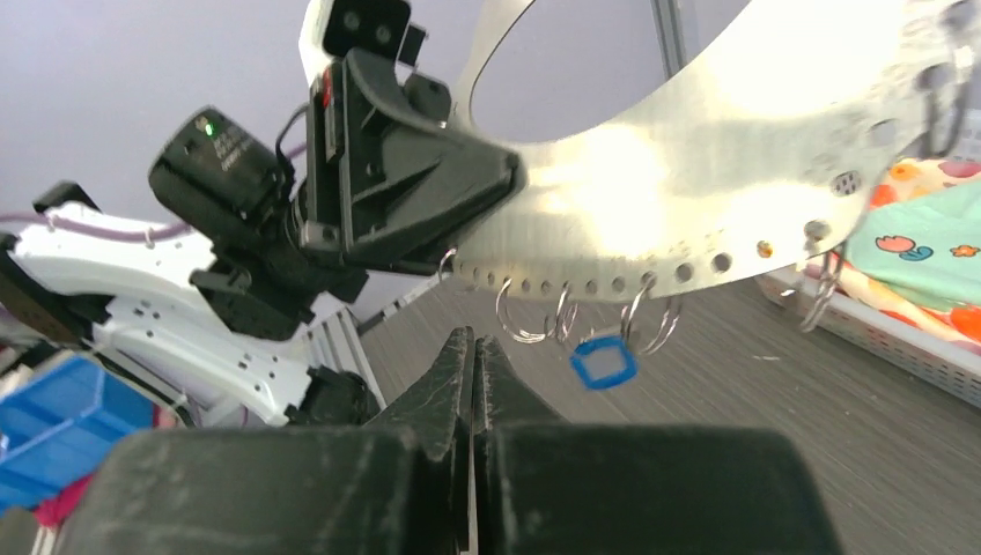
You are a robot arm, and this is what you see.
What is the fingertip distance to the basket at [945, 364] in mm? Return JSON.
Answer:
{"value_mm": 418}
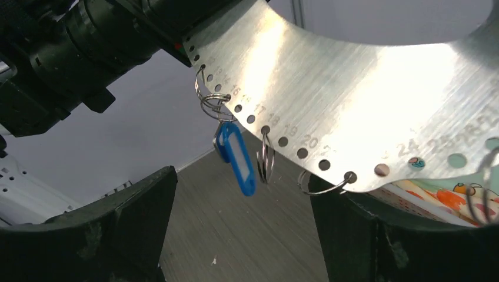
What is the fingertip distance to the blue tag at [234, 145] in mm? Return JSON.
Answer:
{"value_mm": 25}
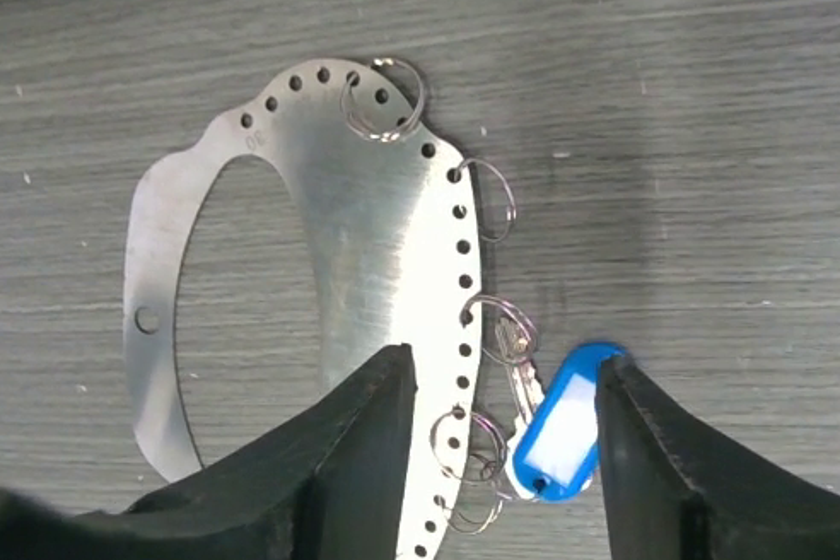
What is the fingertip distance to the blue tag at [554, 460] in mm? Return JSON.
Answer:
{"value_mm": 66}
